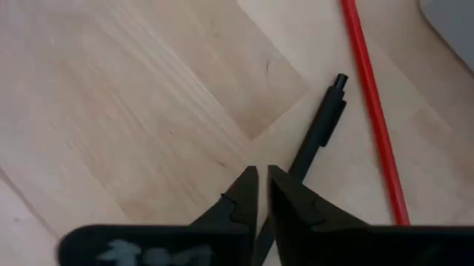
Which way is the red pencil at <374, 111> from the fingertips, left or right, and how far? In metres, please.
0.07 m right.
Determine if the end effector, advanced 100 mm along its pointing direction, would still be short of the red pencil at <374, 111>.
No.
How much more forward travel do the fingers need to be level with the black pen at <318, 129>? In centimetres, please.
4 cm.
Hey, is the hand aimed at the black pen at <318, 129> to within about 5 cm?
Yes.
